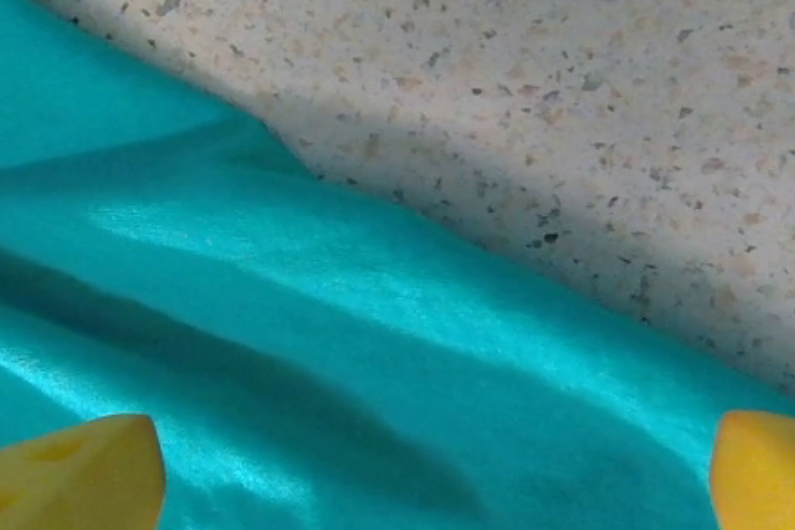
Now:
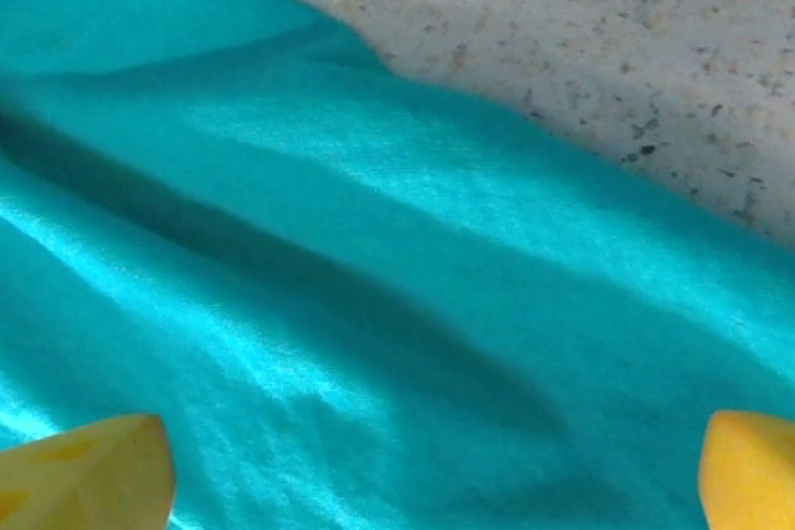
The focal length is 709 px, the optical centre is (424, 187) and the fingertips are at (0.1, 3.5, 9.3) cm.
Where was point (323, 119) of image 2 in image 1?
[235, 224]
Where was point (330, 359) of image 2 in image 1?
[251, 448]
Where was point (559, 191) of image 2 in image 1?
[465, 292]
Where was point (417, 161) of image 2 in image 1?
[328, 263]
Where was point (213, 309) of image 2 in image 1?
[130, 401]
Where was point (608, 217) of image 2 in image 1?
[511, 316]
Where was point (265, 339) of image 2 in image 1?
[183, 426]
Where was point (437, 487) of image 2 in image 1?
out of view
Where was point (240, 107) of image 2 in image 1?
[152, 210]
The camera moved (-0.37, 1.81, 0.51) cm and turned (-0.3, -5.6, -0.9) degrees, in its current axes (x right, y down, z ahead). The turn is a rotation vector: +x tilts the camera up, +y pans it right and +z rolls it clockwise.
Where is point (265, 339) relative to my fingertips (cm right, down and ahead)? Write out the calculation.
Same point in image 1: (183, 426)
Lens distortion: small
With the camera's turn undone = (183, 426) rotated by (0.3, 5.6, 0.9) degrees = (255, 412)
Shift in y = 412 - 339 = 73 px
Pixels from centre = 412 - 187 = 225 px
Depth = (focal length * move down - pixels from centre * move ahead) / shift = (709 * 1.81 - 225 * 0.51) / 73 = (1283.29 - 114.75) / 73 = 1168.54 / 73 = 16.0 cm
Right of the camera = (x - centre x) * depth / focal length = (265 - 424) * 16.0 / 709 = -3.6 cm
Down from the camera = (y - centre y) * depth / focal length = (339 - 187) * 16.0 / 709 = 3.4 cm
From the fingertips = (right, down, depth) - fingertips = (-3.6, 3.4, 16.0) - (0.1, 3.5, 9.3) = (-3.7, -0.1, 6.7) cm
Would closing now pinch that exact spot? no
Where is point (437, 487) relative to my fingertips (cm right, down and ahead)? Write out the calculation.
Same point in image 1: out of view, so can't triangulate
Depth by eye ≈ 15.4 cm
Right of the camera = (x - centre x) * depth / focal length = (437 - 424) * 15.4 / 709 = 0.3 cm
Down from the camera = (y - centre y) * depth / focal length = (487 - 187) * 15.4 / 709 = 6.5 cm
From the fingertips = (right, down, depth) - fingertips = (0.3, 6.5, 15.4) - (0.1, 3.5, 9.3) = (0.2, 3.0, 6.1) cm
Would closing now pinch that exact spot? no
